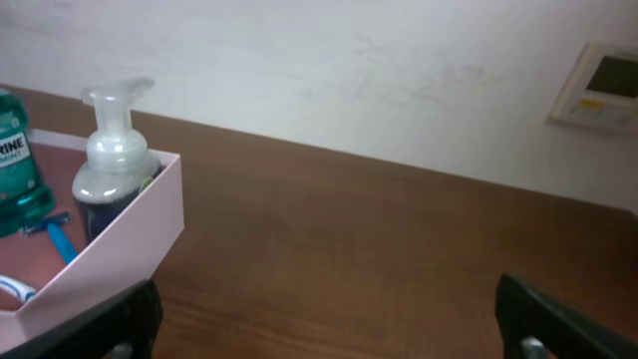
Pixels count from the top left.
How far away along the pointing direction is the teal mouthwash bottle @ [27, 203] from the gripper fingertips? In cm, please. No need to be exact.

21 cm

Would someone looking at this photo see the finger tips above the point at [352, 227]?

no

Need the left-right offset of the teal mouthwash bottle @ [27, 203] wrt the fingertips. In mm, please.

293 mm to the left

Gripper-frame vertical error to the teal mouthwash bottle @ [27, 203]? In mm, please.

86 mm down

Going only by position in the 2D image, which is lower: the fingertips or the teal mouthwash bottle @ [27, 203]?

the fingertips

